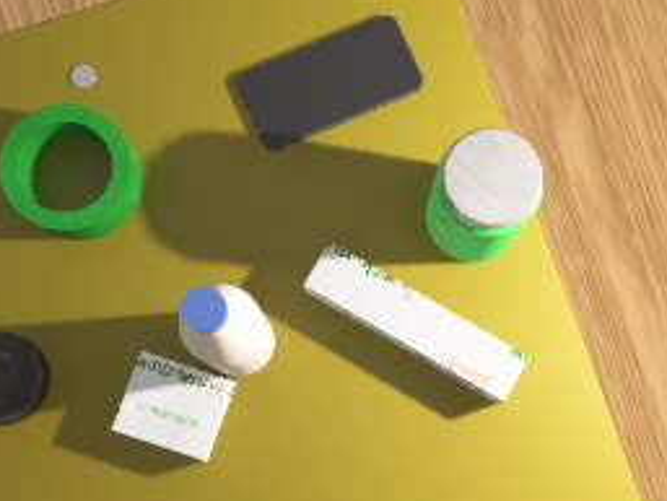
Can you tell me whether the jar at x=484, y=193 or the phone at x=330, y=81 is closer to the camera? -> That would be the jar.
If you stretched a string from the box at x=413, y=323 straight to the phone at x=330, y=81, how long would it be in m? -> Estimated: 0.232 m.
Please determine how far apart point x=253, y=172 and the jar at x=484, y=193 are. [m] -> 0.244 m
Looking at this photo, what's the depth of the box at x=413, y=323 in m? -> Looks like 0.942 m.
